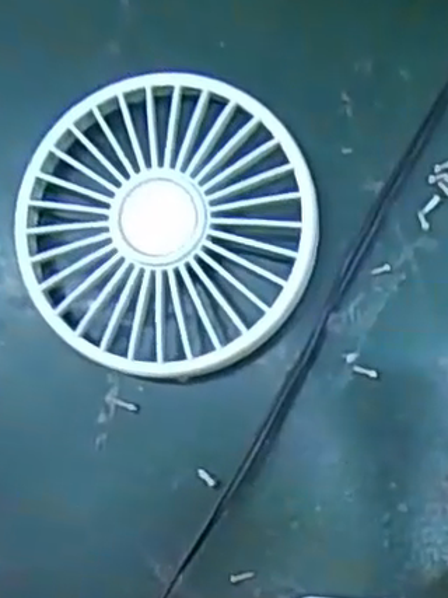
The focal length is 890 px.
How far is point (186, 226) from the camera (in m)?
0.256
